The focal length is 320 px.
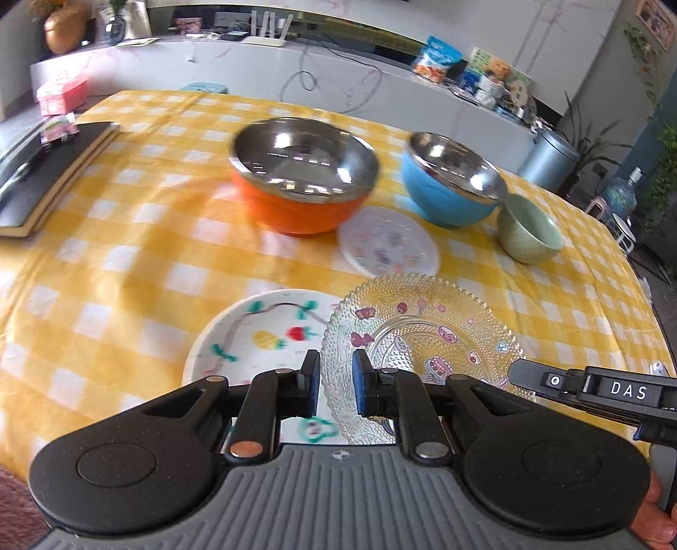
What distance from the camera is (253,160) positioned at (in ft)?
0.808

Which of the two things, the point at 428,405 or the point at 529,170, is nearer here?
the point at 428,405

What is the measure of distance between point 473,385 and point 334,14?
5.701ft

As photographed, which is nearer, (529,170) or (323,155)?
(323,155)

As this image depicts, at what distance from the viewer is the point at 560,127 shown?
1.469 m

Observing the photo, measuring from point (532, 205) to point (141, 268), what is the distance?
441 mm

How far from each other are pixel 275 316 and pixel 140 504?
17.4 centimetres

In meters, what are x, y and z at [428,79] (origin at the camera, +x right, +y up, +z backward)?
(0.457, 1.040, -1.331)

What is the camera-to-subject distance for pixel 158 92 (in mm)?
409

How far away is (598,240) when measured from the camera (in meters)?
0.507

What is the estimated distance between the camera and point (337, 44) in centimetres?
129.3

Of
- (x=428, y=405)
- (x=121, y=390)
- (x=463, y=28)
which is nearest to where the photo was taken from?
(x=428, y=405)

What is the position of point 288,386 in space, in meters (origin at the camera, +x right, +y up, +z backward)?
(-0.017, -0.035, -0.101)

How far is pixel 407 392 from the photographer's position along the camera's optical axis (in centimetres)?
8.8

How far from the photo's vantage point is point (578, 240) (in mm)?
460

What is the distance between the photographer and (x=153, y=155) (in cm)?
29.9

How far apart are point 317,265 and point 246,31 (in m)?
1.601

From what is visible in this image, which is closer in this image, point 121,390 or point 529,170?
point 121,390

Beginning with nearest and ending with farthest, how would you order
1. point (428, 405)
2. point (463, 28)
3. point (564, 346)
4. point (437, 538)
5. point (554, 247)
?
1. point (437, 538)
2. point (428, 405)
3. point (564, 346)
4. point (554, 247)
5. point (463, 28)

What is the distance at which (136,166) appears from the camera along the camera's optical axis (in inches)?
11.06

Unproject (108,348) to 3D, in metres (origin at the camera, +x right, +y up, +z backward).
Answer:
(-0.156, -0.045, -0.168)

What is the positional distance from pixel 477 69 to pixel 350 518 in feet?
6.144
